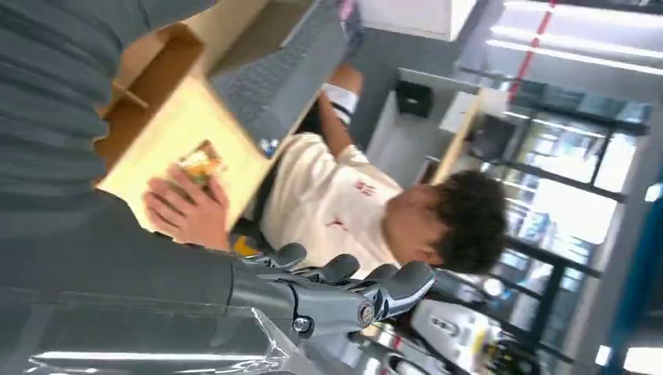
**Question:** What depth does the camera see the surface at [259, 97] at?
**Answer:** About 65.6 cm

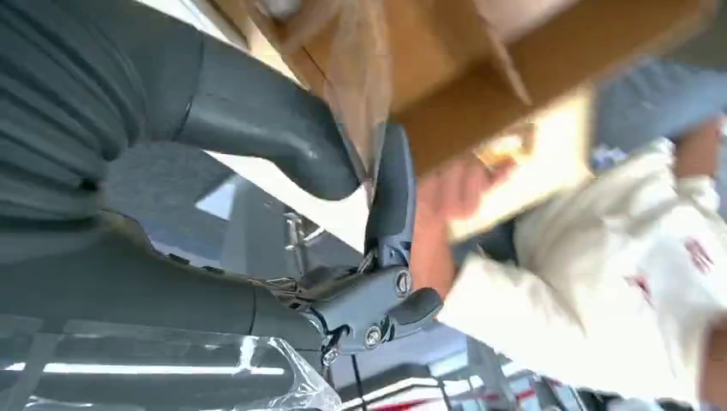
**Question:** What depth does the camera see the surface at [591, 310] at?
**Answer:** About 59.4 cm

